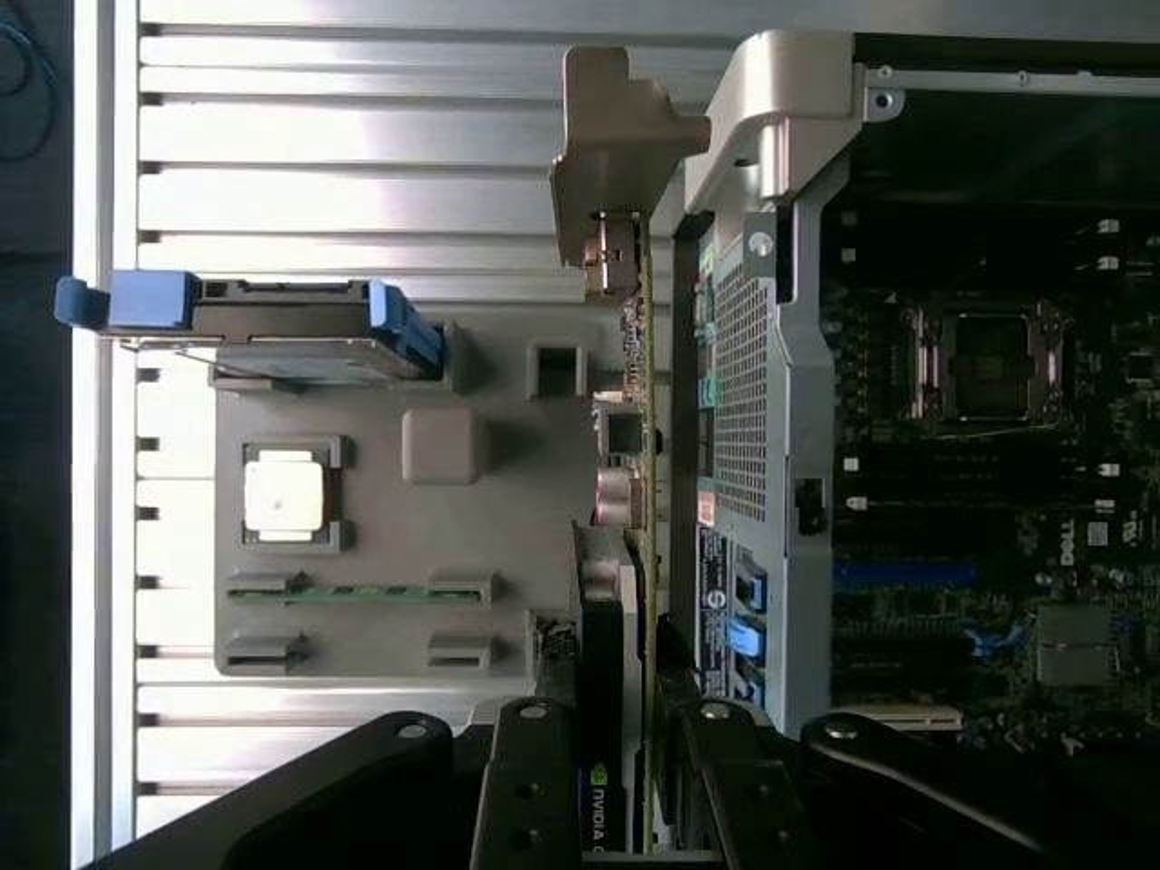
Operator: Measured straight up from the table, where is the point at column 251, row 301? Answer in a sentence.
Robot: Its height is 15.5 cm.
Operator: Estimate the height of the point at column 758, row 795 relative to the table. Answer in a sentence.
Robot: It's 33.0 cm up.
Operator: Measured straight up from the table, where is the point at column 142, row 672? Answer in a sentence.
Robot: It's 0.0 cm up.
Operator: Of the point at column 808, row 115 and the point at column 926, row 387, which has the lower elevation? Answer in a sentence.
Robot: It's the point at column 926, row 387.
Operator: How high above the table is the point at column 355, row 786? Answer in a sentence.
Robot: It's 32.6 cm up.
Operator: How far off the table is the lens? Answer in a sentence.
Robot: It's 41.3 cm up.
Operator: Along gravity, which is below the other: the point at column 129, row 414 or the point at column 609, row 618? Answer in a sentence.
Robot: It's the point at column 129, row 414.
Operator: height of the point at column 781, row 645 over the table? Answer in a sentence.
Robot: Its height is 16.2 cm.
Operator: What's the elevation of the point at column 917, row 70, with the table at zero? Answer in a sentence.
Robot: It's 16.3 cm up.
